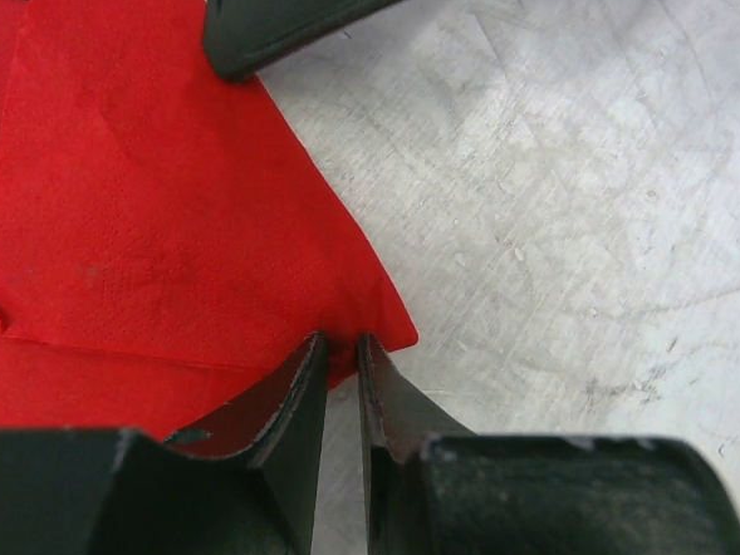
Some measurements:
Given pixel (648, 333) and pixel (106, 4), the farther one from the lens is pixel (648, 333).
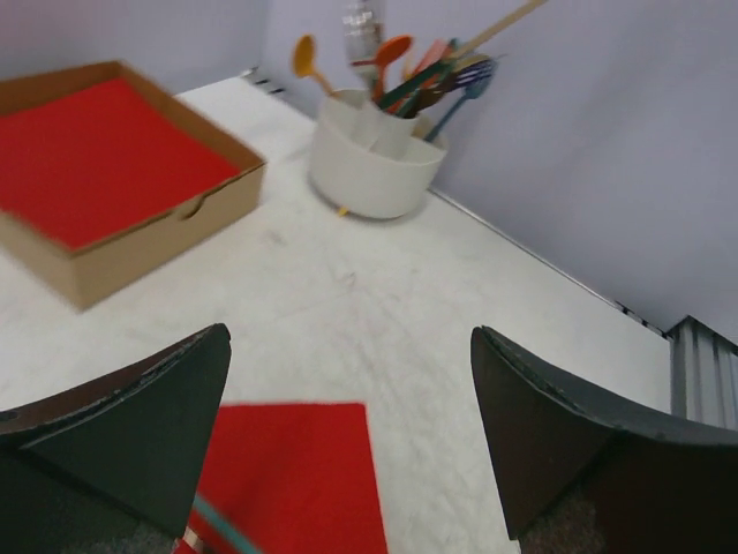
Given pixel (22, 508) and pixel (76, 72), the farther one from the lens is pixel (76, 72).
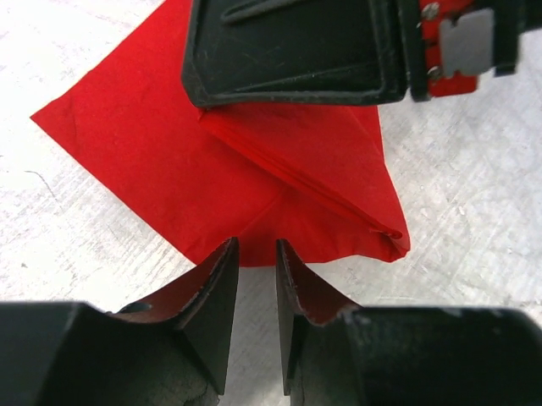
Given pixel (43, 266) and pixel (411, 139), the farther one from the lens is pixel (411, 139).
